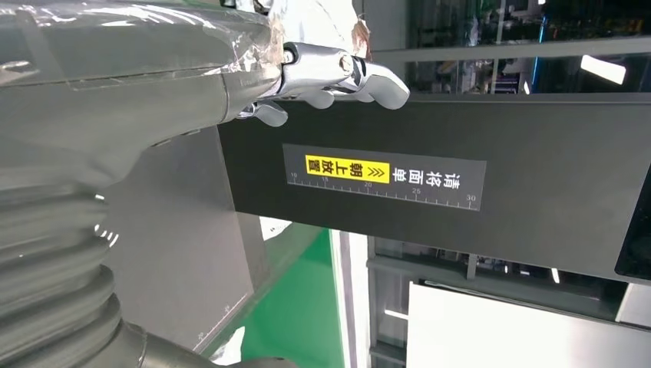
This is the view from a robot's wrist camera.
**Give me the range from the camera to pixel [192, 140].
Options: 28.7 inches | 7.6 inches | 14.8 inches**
14.8 inches

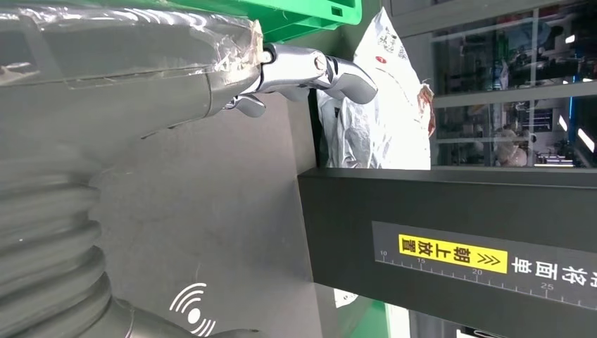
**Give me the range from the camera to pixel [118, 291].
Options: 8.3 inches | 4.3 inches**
8.3 inches

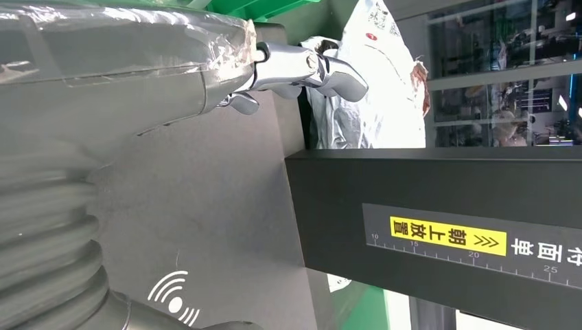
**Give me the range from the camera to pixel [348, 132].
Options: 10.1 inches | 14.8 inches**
14.8 inches

